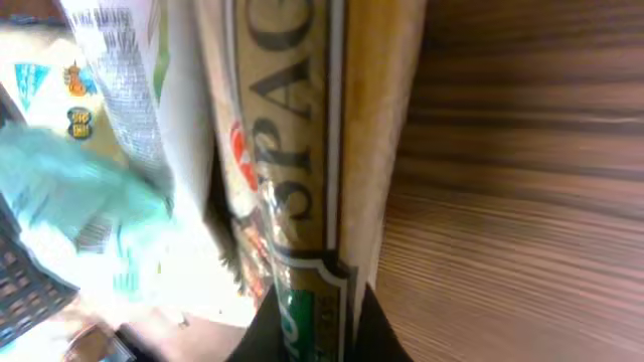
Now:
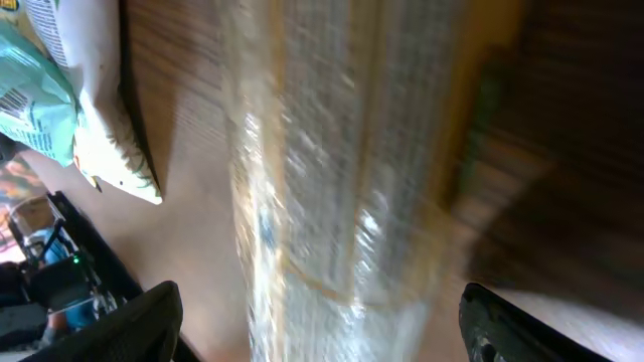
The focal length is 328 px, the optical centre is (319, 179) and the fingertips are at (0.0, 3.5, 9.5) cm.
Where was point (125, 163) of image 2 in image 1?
[234, 286]
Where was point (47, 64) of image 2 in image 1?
[129, 173]
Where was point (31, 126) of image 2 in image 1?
[119, 259]
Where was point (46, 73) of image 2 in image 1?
[130, 184]
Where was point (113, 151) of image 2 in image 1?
[225, 274]
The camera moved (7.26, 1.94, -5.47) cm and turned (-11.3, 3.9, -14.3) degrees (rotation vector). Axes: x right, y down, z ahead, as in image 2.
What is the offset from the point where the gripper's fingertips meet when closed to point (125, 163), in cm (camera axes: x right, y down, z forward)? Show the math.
Same point in image 1: (234, 286)
Lens distortion: small
Without the rotation = (234, 286) rotated by (11.3, -3.9, 14.3) degrees = (198, 194)
Parallax in x = 198 − 125 = 73 px
Pixels from centre = 198 − 319 = -121 px
Depth = (focal length × move right − pixels from centre × move ahead) / parallax = (328 × 7.26 − (-121) × (-5.47)) / 73 = (2381.28 − 661.87) / 73 = 1719.41 / 73 = 23.6 cm
Right of the camera = (x − centre x) × depth / focal length = (125 − 319) × 23.6 / 328 = -14.0 cm
Down from the camera = (y − centre y) × depth / focal length = (163 − 179) × 23.6 / 328 = -1.2 cm
Offset = (right, down, depth) − fingertips = (-14.0, -1.2, 23.6) − (0.0, 3.5, 9.5) = (-14.0, -4.7, 14.1) cm
Would the fingertips close on that exact spot? no
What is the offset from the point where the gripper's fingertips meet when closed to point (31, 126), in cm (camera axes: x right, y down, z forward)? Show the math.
Same point in image 1: (119, 259)
Lens distortion: small
Without the rotation = (119, 259) rotated by (11.3, -3.9, 14.3) degrees = (84, 140)
Parallax in x = 84 − 31 = 53 px
Pixels from centre = 84 − 319 = -235 px
Depth = (focal length × move right − pixels from centre × move ahead) / parallax = (328 × 7.26 − (-235) × (-5.47)) / 53 = (2381.28 − 1285.45) / 53 = 1095.83 / 53 = 20.7 cm
Right of the camera ≈ -18.4 cm
Down from the camera ≈ -3.4 cm
Offset = (right, down, depth) − fingertips = (-18.4, -3.4, 20.7) − (0.0, 3.5, 9.5) = (-18.4, -6.9, 11.2) cm
Would the fingertips close on that exact spot? no
